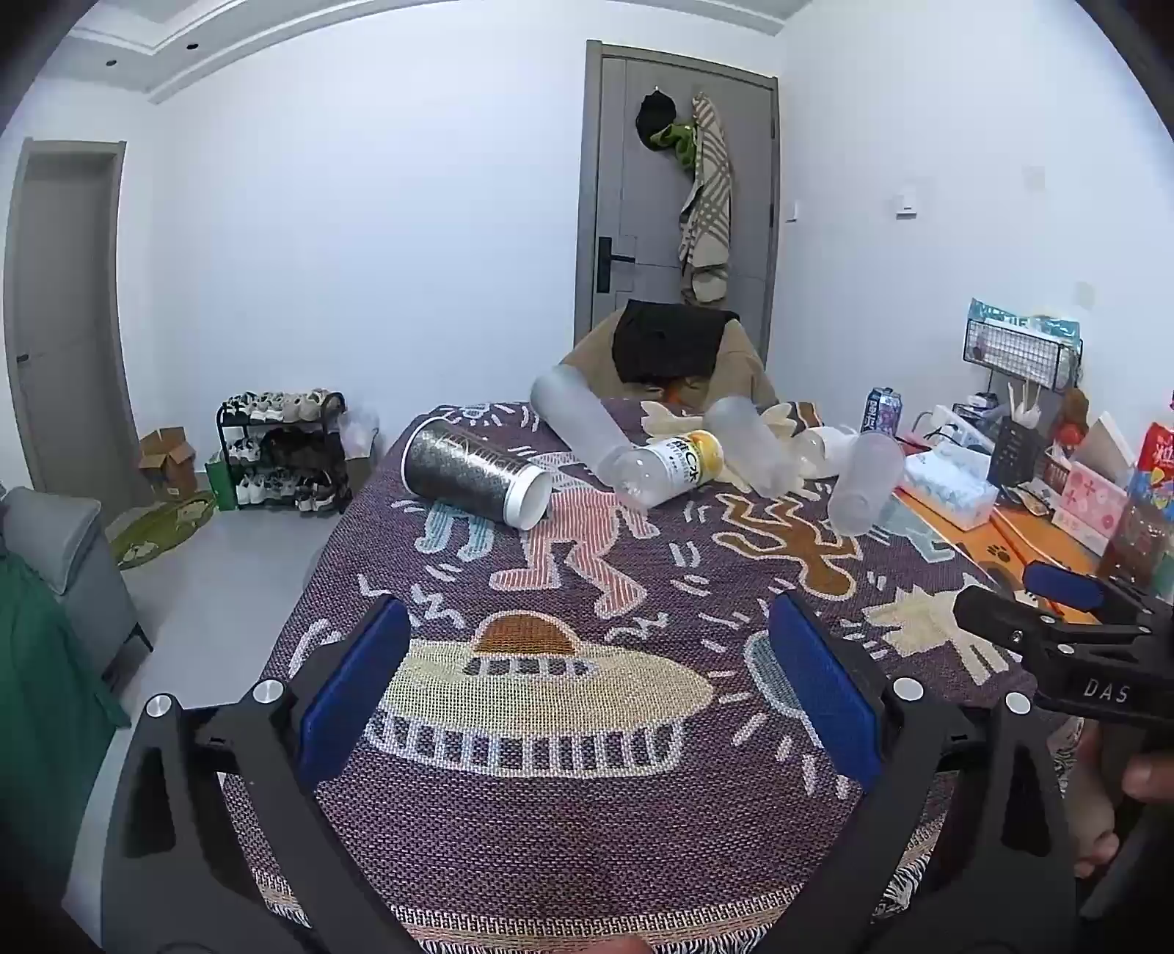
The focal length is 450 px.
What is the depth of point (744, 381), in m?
1.024
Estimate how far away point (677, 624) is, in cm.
31.5
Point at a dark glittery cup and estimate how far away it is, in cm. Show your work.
Position in the image: (474, 472)
Edges: (404, 445), (546, 509)
Span in pixels = √((546 - 404)² + (509 - 445)²) = 156 px
Actual span ≈ 15.6 cm
Distance = focal length × actual span / span in pixels = 450 × 15.6 / 156 = 45.0 cm
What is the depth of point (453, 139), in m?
1.420
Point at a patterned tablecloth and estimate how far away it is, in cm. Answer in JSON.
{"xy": [588, 823], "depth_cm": 17.5}
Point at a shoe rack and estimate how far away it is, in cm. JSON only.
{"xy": [290, 448], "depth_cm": 167.9}
